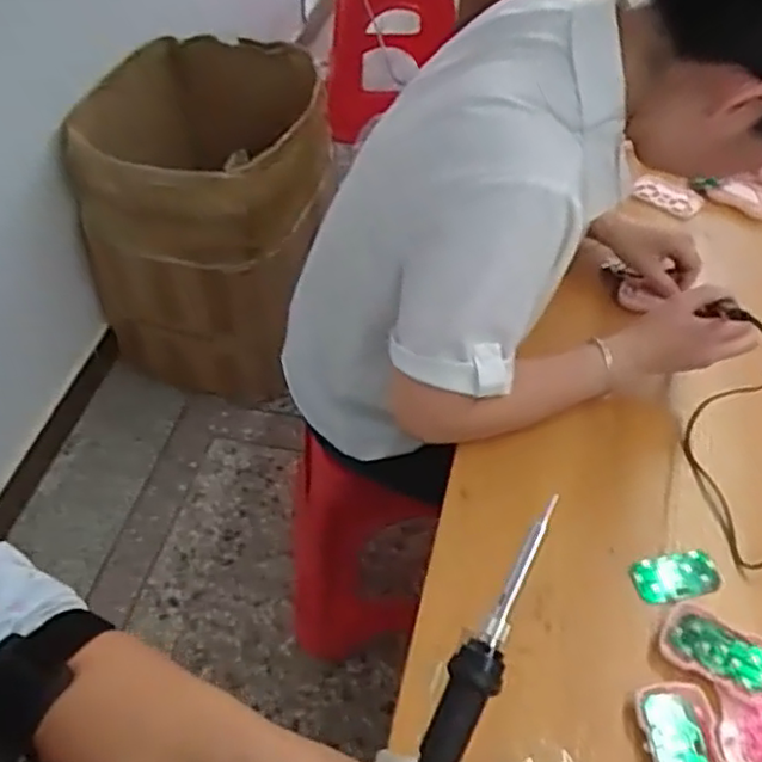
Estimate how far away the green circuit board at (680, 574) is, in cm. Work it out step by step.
Edge pixels: (634, 587), (716, 566)
Actual span ≈ 7.3 cm
Span in the image = √((716 − 634)² + (587 − 566)²) = 85 px
Focal length ≈ 790 px
Distance from the camera = focal length × actual span ÷ span in the image = 790 × 7.3 ÷ 85 = 67.8 cm
